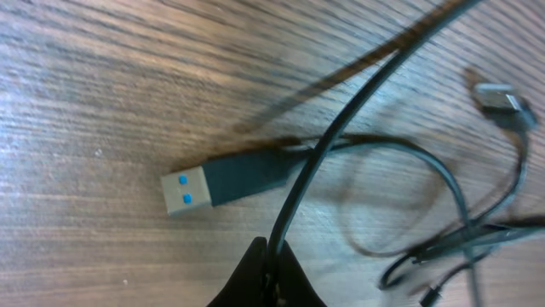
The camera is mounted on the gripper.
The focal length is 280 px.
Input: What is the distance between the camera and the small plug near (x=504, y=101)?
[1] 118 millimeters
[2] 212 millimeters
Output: [1]
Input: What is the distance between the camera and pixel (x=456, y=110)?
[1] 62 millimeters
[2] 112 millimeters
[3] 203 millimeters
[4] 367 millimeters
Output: [2]
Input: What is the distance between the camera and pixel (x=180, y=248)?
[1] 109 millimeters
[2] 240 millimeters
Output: [1]
